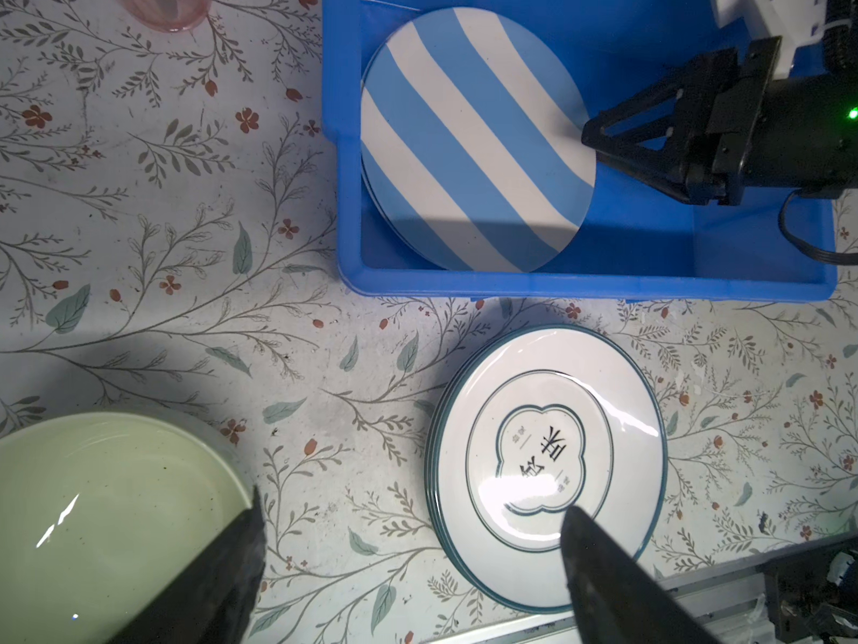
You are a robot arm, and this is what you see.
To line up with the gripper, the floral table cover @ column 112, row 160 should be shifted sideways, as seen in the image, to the right.
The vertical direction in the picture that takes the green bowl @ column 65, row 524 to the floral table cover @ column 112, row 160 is up.
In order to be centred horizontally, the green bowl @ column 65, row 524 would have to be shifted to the right.
